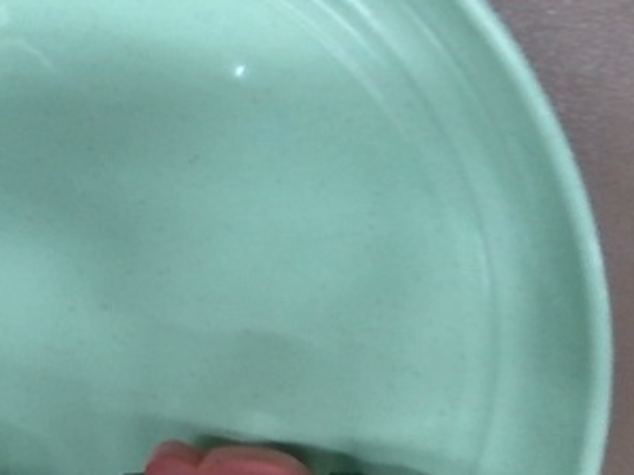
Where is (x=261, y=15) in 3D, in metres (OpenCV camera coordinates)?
(-0.010, -0.039, 0.145)

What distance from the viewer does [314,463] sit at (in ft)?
0.527

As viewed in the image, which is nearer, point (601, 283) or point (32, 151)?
point (601, 283)

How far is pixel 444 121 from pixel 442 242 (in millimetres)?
22

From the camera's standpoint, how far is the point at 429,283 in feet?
0.500

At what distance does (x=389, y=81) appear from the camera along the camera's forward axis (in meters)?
0.144

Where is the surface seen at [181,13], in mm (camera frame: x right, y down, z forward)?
(-24, -40, 146)

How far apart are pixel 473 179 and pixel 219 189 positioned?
46mm

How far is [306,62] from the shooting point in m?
0.146

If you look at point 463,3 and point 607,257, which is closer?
point 463,3

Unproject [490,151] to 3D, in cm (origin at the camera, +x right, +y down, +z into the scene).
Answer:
(2.9, -1.4, 13.8)

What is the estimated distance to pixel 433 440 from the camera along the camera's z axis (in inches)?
6.19

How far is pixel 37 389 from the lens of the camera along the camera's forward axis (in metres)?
0.160

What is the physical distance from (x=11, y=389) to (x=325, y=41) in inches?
3.56

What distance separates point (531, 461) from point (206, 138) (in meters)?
0.081

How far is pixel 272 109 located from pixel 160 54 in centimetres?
2.3

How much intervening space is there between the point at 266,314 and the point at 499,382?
1.76 inches

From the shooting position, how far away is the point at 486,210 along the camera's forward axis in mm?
144

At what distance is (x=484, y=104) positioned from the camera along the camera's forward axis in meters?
0.134

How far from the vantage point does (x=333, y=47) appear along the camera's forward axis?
145 mm
